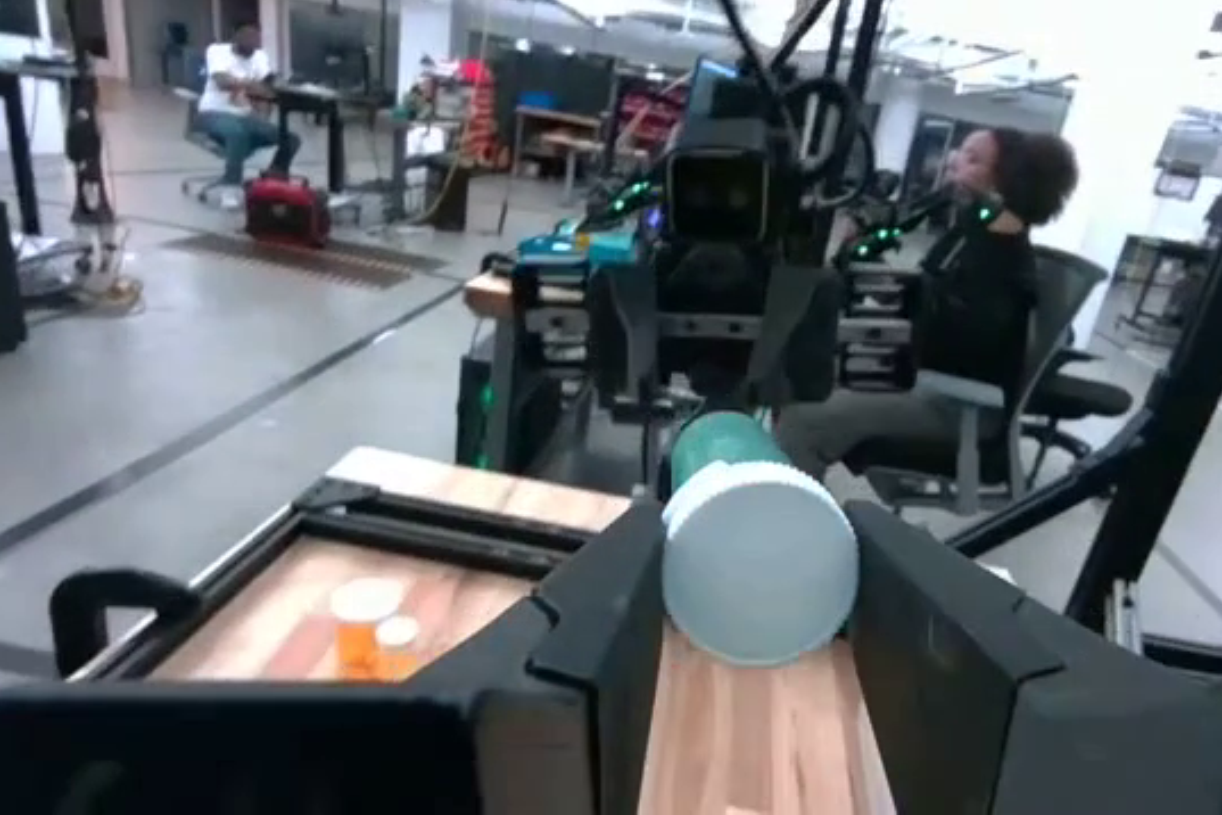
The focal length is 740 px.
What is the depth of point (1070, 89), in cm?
456.5
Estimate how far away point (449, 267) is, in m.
4.970
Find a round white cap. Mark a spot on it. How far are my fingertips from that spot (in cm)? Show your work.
Where the fingertips would meet: pixel (762, 539), depth ≈ 11.0 cm
Round white cap: pixel (763, 538), depth ≈ 9.3 cm
Forward = object depth − fingertip depth = 9.3 − 11.0 = -1.7 cm
Right of the fingertips ≈ -0.1 cm
Down from the fingertips ≈ -0.3 cm
Straight-line distance = √(forward² + right² + down²) = √((-1.7)² + (-0.1)² + (-0.3)²) = 1.7 cm
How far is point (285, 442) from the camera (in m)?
2.534
